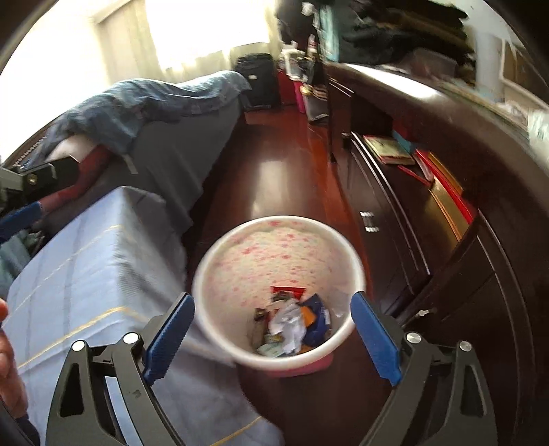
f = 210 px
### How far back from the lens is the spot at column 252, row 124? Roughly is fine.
~1906 millimeters

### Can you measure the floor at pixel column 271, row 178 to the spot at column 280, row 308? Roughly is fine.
~904 millimeters

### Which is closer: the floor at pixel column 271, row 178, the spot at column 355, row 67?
the spot at column 355, row 67

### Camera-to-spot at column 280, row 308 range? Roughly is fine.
~431 millimeters

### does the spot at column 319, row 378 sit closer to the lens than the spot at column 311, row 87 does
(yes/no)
yes

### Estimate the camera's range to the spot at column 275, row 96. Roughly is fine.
~2124 millimeters

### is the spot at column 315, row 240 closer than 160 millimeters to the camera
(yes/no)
no

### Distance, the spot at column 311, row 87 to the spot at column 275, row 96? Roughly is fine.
~928 millimeters

